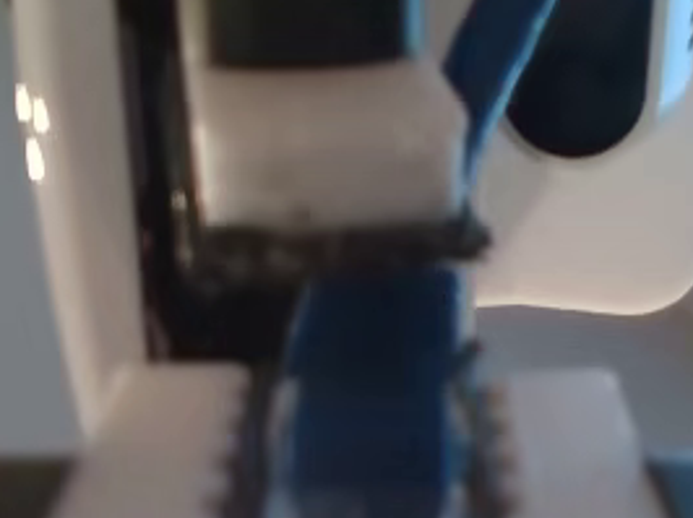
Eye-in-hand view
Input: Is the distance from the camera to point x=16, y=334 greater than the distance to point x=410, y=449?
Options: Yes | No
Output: Yes
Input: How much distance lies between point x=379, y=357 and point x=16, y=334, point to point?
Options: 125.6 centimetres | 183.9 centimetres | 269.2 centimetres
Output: 269.2 centimetres
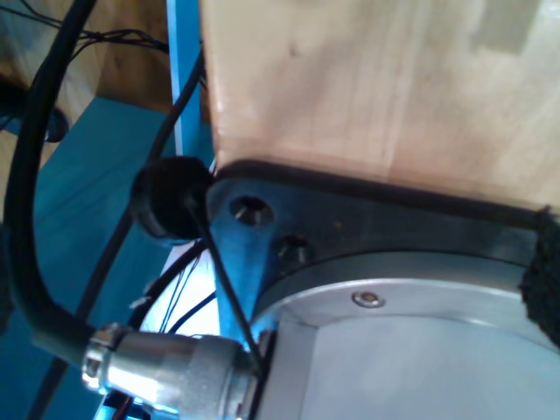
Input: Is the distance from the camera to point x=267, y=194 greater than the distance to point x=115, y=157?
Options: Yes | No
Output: No
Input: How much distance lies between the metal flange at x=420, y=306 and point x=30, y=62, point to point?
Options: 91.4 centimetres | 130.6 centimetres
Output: 130.6 centimetres
